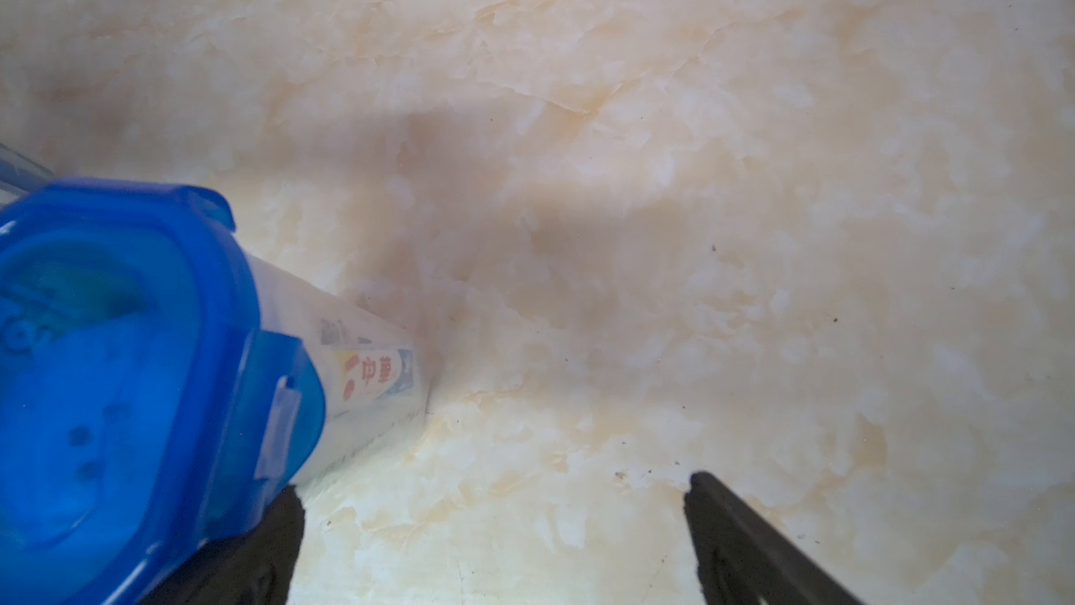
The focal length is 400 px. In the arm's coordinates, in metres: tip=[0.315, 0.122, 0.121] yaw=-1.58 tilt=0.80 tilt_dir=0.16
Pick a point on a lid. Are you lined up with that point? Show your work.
Lid: at (87, 400)
Where the gripper would land if lowered vertically: (532, 458)
Offset right in the image ≈ -0.080 m
Offset up in the image ≈ 0.019 m
Image right, in the arm's axes = (cos(yaw), sin(yaw)) = (cos(-1.58), sin(-1.58)) = (-0.009, -1.000)
Image up, in the arm's axes = (-sin(yaw), cos(yaw)) = (1.000, -0.009)
Move = offset right × image right + offset up × image up = -0.080 × (-0.009, -1.000) + 0.019 × (1.000, -0.009) = (0.020, 0.080) m
Target = tip + move = (0.315, 0.122) + (0.020, 0.080) = (0.335, 0.202) m
Length of the move = √(0.020² + 0.080²) = 0.082 m
Lined up (within 0.02 m)? 0.082 ≥ 0.02, so no
